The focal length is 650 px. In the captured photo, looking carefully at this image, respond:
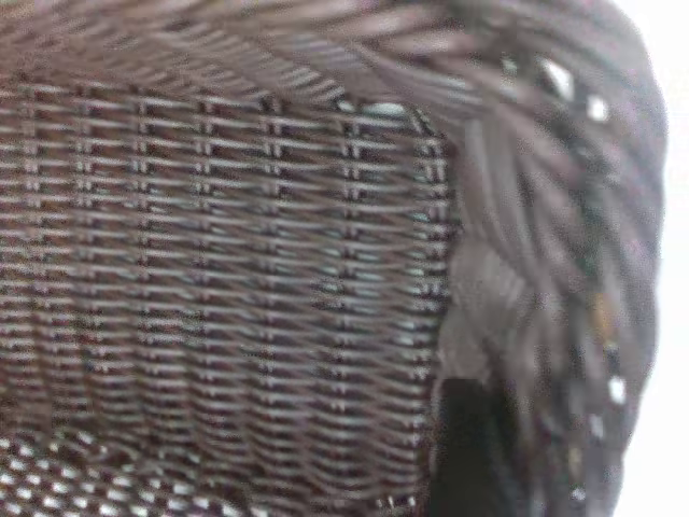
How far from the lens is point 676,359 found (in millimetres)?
184

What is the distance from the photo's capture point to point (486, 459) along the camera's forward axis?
9.7cm

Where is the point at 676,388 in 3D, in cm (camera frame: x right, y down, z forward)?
(9.5, 3.5, 18.6)

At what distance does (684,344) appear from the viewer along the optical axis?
0.182 metres

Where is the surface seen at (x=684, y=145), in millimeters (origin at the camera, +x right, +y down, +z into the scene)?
(88, -30, 168)

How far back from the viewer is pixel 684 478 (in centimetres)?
19.3

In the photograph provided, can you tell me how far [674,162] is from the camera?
0.559ft

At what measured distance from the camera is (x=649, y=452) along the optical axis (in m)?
0.194

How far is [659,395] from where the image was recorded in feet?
0.619

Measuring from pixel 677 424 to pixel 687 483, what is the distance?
1.9cm

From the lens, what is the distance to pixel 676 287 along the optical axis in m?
0.178

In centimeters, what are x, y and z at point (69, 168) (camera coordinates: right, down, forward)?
(-9.5, -3.4, 23.2)

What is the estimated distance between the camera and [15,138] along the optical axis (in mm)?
235
